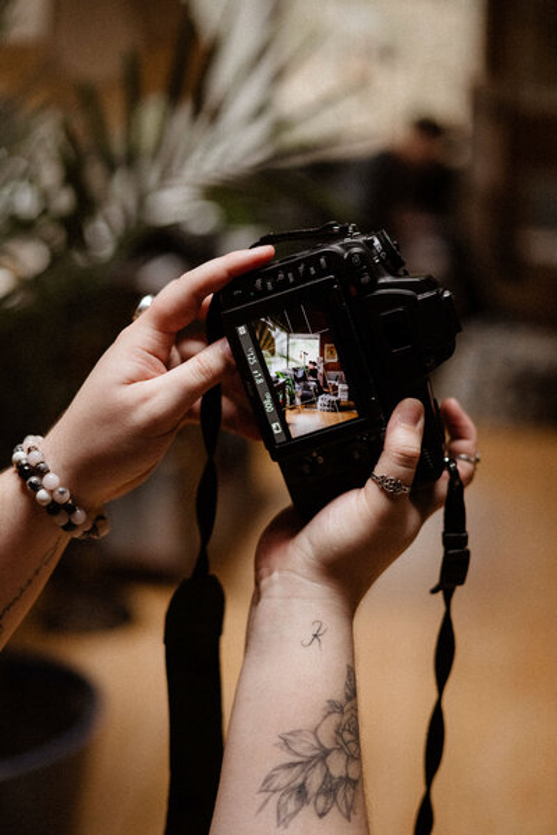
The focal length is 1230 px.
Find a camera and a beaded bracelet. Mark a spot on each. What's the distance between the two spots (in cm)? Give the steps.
Camera: pixel (336, 355), depth ≈ 61.7 cm
Beaded bracelet: pixel (55, 493), depth ≈ 61.6 cm
Offset across the image ≈ 15.7 cm
Depth offset = 61.7 - 61.6 = 0.1 cm
Total distance = √(offset across the image² + depth offset²) = √(15.7² + 0.1²) = 15.7 cm
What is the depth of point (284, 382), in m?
0.625
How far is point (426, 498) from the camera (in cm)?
64.9
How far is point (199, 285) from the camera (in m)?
0.617
